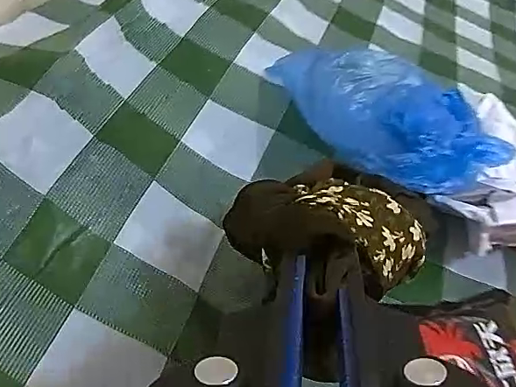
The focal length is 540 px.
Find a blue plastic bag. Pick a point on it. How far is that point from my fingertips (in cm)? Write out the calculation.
Where the fingertips would meet: at (320, 273), depth ≈ 13.1 cm
Blue plastic bag: at (387, 119), depth ≈ 21.5 cm
Forward = object depth - fingertip depth = 21.5 - 13.1 = 8.4 cm
Right of the fingertips ≈ 2.7 cm
Down from the fingertips ≈ -4.0 cm
Distance = sqrt(forward^2 + right^2 + down^2) = sqrt(8.4^2 + 2.7^2 + (-4.0)^2) = 9.7 cm
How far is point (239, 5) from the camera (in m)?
0.29
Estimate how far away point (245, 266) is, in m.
0.19
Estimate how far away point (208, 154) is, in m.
0.21
